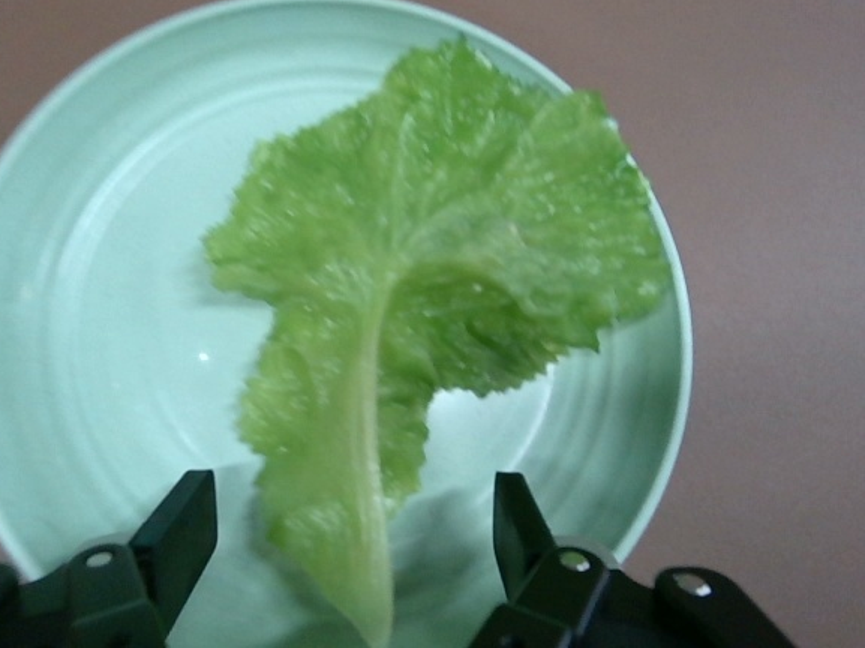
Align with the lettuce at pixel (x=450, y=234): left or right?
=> right
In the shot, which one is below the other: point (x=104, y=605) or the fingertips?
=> point (x=104, y=605)
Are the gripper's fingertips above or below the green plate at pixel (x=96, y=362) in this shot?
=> below
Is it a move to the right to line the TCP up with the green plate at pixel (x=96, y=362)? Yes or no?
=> no
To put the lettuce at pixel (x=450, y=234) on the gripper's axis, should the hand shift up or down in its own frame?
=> up
